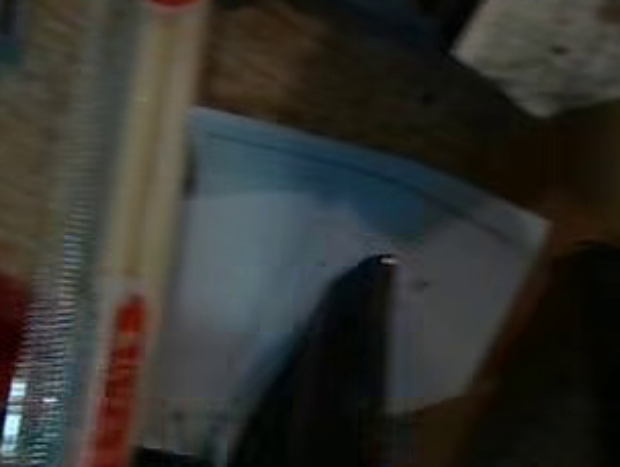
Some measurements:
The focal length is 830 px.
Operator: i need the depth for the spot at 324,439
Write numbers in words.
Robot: Eight centimetres.
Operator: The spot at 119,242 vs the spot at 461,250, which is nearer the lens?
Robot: The spot at 119,242.
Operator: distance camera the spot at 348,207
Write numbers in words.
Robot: Eleven centimetres.
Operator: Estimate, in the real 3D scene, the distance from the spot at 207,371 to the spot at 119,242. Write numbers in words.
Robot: Two centimetres.
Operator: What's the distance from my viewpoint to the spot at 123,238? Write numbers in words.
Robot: Eight centimetres.
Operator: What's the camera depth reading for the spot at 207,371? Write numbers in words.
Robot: Ten centimetres.
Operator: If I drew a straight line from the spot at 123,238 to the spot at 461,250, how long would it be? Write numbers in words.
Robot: Five centimetres.
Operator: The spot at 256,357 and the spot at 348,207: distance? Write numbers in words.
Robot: Two centimetres.
